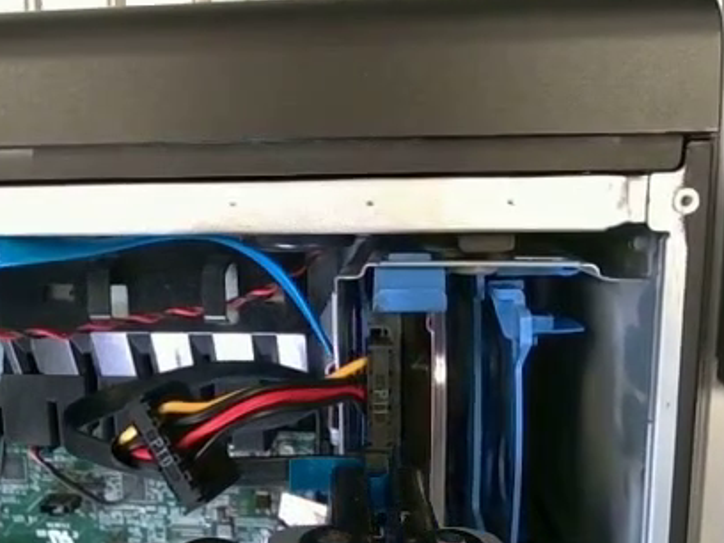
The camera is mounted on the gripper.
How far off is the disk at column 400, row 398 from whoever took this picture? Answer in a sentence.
The z-distance from the camera to the disk at column 400, row 398 is 17 cm.
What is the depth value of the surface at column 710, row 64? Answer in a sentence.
The image puts the surface at column 710, row 64 at a depth of 14 cm.
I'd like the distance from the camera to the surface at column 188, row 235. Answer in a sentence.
The depth of the surface at column 188, row 235 is 15 cm.
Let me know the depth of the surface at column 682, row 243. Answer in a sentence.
The scene depth at the surface at column 682, row 243 is 14 cm.
